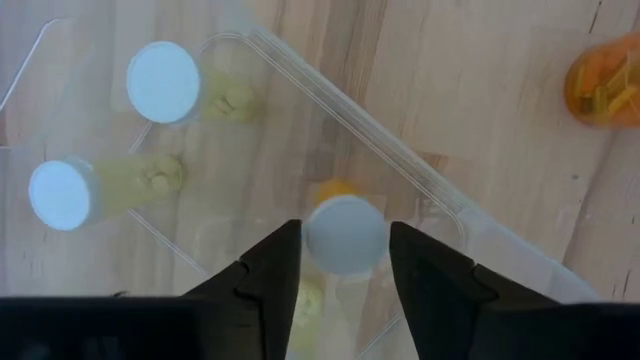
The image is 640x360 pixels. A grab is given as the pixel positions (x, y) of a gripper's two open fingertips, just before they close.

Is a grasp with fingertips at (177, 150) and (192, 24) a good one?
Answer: Yes

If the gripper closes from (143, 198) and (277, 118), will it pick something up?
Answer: No

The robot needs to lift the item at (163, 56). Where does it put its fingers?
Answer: [[196, 149], [215, 33]]

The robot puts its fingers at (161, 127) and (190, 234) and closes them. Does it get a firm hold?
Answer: No

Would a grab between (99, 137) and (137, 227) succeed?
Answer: Yes

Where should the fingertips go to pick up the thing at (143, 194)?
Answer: [[102, 130], [134, 234]]

